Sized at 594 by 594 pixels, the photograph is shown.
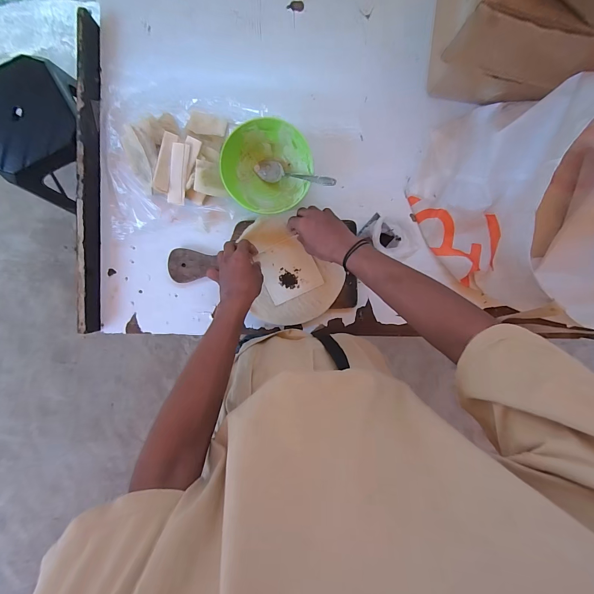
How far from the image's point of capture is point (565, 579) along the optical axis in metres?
0.144

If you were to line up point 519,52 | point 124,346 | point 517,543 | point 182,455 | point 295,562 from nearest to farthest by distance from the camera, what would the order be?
point 517,543 < point 295,562 < point 182,455 < point 519,52 < point 124,346

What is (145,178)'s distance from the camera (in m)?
0.543

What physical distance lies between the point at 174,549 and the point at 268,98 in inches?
25.58

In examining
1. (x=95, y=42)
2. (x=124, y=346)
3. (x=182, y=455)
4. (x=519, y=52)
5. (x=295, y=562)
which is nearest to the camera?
(x=295, y=562)

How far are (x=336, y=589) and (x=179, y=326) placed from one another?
0.499 metres

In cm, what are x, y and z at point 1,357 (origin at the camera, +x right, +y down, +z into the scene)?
(-122.7, 25.0, 128.5)

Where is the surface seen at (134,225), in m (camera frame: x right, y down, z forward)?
(-0.298, -0.132, 0.568)

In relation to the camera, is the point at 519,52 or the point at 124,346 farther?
the point at 124,346

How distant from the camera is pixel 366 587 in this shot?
0.174 meters

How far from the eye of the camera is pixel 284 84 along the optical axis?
0.573 meters

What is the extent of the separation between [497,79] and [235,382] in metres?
0.628

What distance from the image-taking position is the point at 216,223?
0.582 meters

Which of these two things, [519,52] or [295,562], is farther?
[519,52]

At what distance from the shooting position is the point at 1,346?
1271 millimetres

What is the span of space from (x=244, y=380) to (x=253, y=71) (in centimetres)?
54.5

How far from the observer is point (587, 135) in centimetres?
56.2

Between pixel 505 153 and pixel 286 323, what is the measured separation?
0.472m

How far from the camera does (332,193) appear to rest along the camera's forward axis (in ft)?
1.918

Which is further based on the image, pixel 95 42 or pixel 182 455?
pixel 95 42

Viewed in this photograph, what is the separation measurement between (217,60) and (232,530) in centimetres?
68.8

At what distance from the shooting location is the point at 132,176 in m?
0.563

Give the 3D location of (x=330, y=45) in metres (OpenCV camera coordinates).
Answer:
(0.062, -0.461, 0.568)
